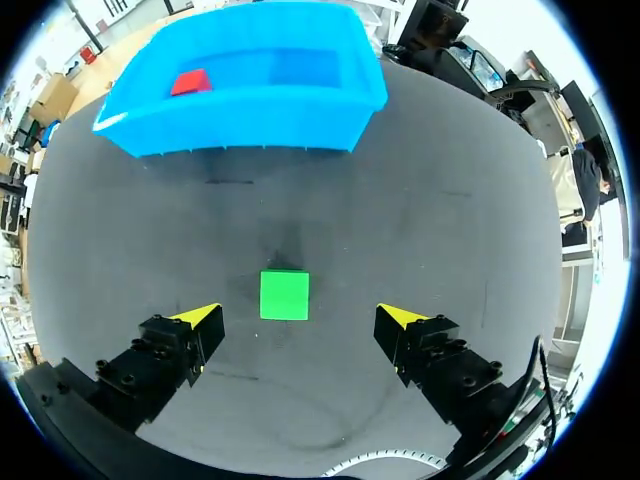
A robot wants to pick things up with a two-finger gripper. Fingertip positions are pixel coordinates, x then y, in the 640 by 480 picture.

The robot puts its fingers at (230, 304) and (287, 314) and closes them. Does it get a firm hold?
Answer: No

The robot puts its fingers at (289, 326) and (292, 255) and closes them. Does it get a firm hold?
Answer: Yes

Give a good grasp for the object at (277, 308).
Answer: [[248, 290], [323, 292]]

